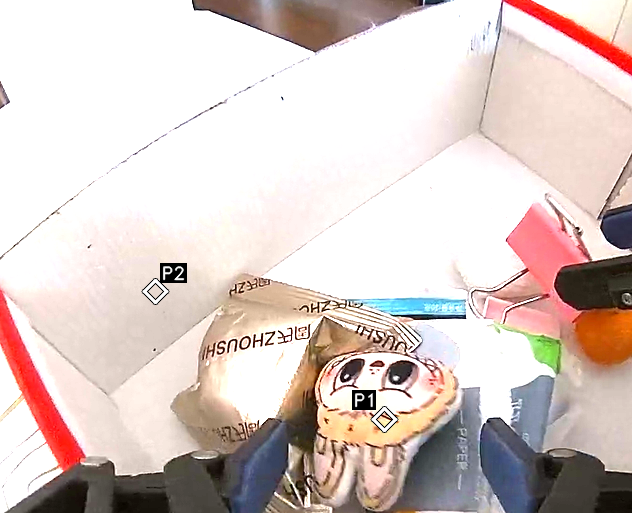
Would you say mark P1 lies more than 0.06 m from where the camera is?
yep
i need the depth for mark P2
0.205 m
